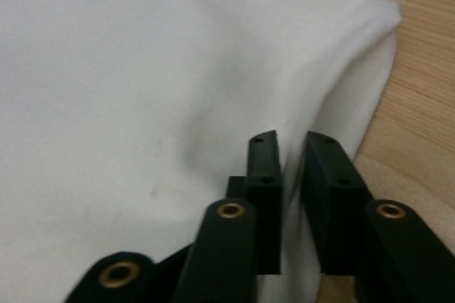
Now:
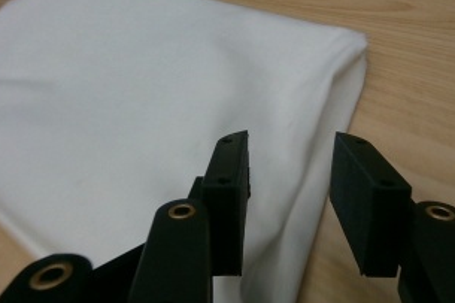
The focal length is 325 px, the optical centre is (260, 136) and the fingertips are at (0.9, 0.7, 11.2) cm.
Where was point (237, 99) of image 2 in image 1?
[220, 79]
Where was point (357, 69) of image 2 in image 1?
[383, 53]
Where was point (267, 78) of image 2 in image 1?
[262, 52]
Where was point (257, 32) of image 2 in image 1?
out of view
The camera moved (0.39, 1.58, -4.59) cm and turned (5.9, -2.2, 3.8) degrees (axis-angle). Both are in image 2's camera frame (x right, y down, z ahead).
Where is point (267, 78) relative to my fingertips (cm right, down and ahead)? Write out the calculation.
Same point in image 1: (262, 52)
Lens distortion: small
Corrected for the turn = (262, 52) rotated by (-5.9, 2.2, -3.8) degrees = (270, 86)
Parallax in y = 86 − 78 = 8 px, too small to triangulate
Estimated depth ≈ 18.2 cm
Right of the camera = (x − centre x) × depth ÷ focal length = (267 − 260) × 18.2 ÷ 325 = 0.4 cm
Down from the camera = (y − centre y) × depth ÷ focal length = (78 − 136) × 18.2 ÷ 325 = -3.2 cm
Offset = (right, down, depth) − fingertips = (0.4, -3.2, 18.2) − (0.9, 0.7, 11.2) = (-0.5, -3.9, 7.0) cm
Between the fingers? no
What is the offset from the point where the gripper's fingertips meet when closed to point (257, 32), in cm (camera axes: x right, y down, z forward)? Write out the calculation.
Same point in image 1: out of view, so can't triangulate
Estimated depth ≈ 20.1 cm
Right of the camera = (x − centre x) × depth ÷ focal length = (257 − 260) × 20.1 ÷ 325 = -0.2 cm
Down from the camera = (y − centre y) × depth ÷ focal length = (32 − 136) × 20.1 ÷ 325 = -6.4 cm
Offset = (right, down, depth) − fingertips = (-0.2, -6.4, 20.1) − (0.9, 0.7, 11.2) = (-1.1, -7.1, 8.9) cm
Between the fingers? no
